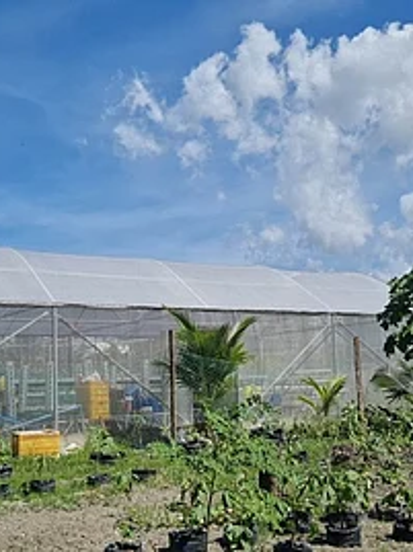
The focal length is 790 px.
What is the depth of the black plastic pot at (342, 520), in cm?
566.2
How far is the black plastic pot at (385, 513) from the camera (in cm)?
626.6
